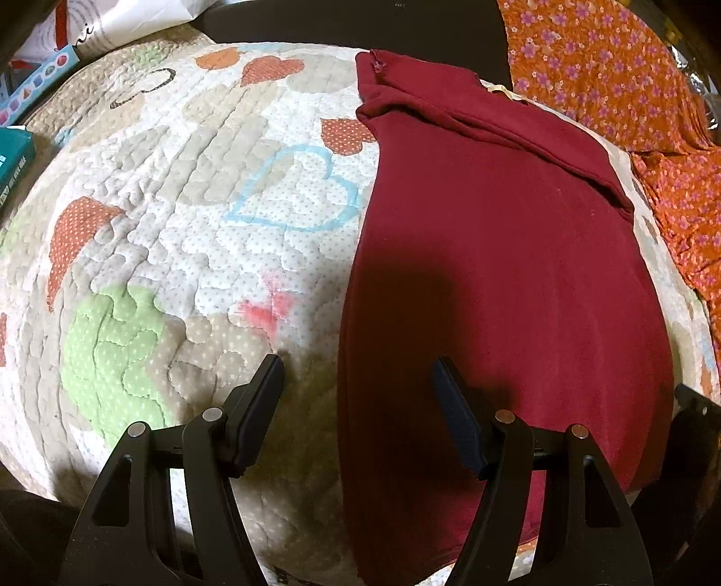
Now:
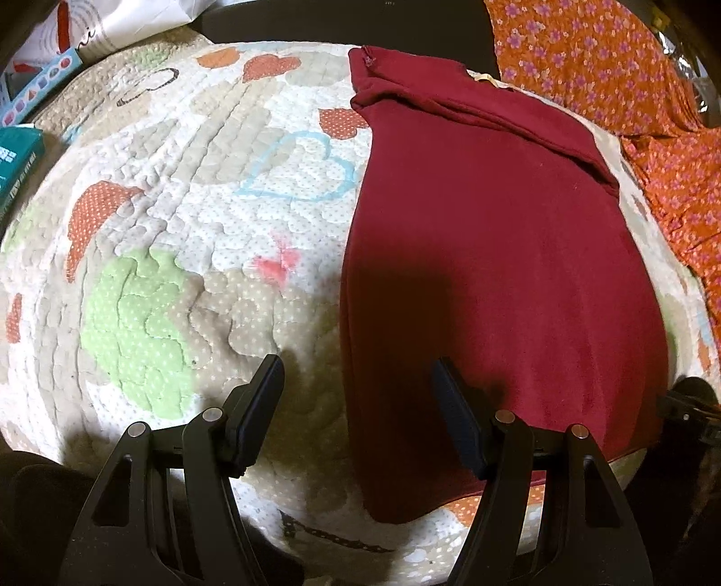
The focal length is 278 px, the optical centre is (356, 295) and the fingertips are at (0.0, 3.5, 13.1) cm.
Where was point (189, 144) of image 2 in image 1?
[177, 156]
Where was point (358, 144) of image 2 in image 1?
[364, 161]
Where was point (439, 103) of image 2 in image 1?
[451, 115]
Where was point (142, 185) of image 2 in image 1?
[123, 204]
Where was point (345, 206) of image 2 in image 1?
[347, 239]
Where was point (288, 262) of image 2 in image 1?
[280, 308]
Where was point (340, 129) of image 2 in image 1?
[344, 143]
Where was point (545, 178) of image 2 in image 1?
[563, 204]
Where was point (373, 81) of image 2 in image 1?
[382, 89]
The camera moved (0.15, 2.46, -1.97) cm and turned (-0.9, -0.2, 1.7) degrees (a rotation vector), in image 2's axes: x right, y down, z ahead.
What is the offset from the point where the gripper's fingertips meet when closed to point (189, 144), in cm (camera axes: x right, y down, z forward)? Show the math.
Match in image 1: (177, 156)
Lens distortion: significant, but it mostly cancels in the depth
Corrected for the turn = (177, 156) rotated by (0.9, 0.2, -1.7) degrees = (173, 156)
Shift in x = 173 - 189 = -16 px
Pixels from centre = 173 - 356 = -183 px
Depth = (focal length * move right - pixels from centre * move ahead) / shift = (278 * 0.15 - (-183) * (-1.97)) / (-16) = (41.7 - 360.51) / (-16) = -318.81 / (-16) = 19.9 cm
Right of the camera ~ -15.8 cm
Down from the camera ~ -14.2 cm
Offset = (right, down, depth) - fingertips = (-15.8, -14.2, 19.9) - (0.0, 3.5, 13.1) = (-15.8, -17.7, 6.8) cm
Between the fingers? no
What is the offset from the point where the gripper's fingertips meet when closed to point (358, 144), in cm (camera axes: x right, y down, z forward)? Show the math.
Match in image 1: (364, 161)
Lens distortion: too large to triangulate
Depth by eye ~ 22.1 cm
Right of the camera ~ 0.2 cm
Down from the camera ~ -13.4 cm
Offset = (right, down, depth) - fingertips = (0.2, -13.4, 22.1) - (0.0, 3.5, 13.1) = (0.2, -16.9, 9.0) cm
Between the fingers? no
